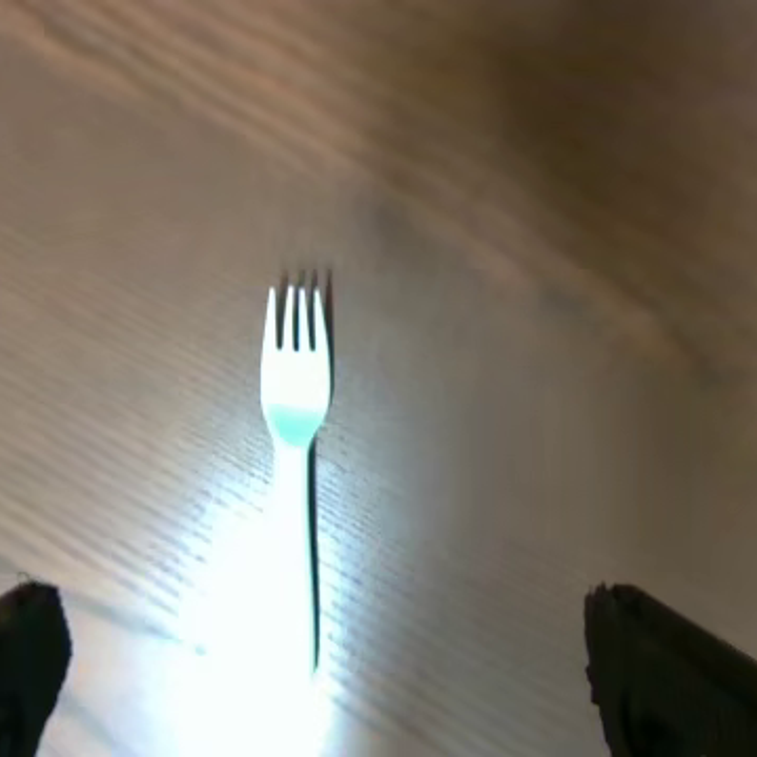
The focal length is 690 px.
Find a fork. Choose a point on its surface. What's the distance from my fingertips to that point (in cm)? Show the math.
Where the fingertips would meet: pixel (312, 621), depth: about 9.5 cm
Fork: pixel (297, 350), depth: about 25.1 cm
Ahead = object depth - fingertip depth = 25.1 - 9.5 = 15.6 cm
Right of the fingertips: about -0.7 cm
Down from the fingertips: about -4.5 cm
Straight-line distance = sqrt(ahead^2 + right^2 + down^2) = sqrt(15.6^2 + (-0.7)^2 + (-4.5)^2) = 16.3 cm
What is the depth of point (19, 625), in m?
0.084
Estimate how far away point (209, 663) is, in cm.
27.6
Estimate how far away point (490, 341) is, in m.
0.248
